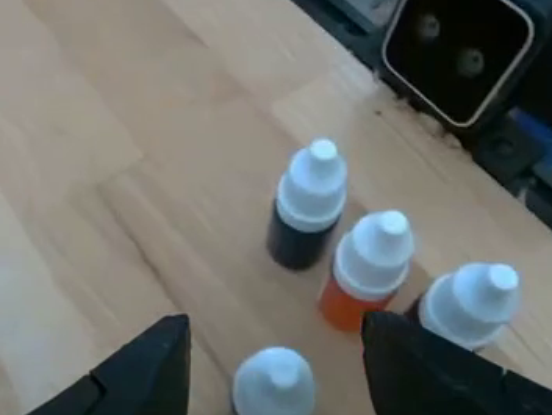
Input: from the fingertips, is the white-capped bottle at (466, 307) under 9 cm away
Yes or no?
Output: Yes.
